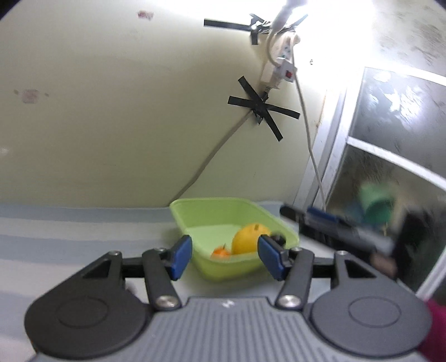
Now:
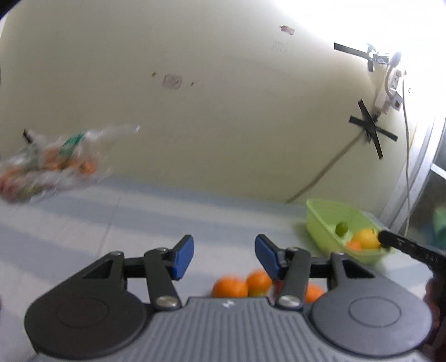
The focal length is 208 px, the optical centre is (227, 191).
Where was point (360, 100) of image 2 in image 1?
[241, 77]
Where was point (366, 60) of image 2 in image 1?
[248, 33]
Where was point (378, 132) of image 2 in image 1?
[270, 111]
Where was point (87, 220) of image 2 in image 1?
out of view
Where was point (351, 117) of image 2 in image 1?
[231, 97]
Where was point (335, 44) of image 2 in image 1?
[205, 20]
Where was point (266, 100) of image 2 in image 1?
[121, 96]
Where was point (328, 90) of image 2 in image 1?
[196, 72]
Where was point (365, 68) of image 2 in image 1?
[247, 42]
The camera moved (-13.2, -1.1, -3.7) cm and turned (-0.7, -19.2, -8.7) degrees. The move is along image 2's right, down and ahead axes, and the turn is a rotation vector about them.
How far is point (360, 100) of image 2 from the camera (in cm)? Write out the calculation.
Match in image 1: (241, 77)
Lens distortion: too large to triangulate
Depth ≈ 40.8 cm
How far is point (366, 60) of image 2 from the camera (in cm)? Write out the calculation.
Match in image 1: (248, 33)
Lens distortion: too large to triangulate
Depth ≈ 35.6 cm
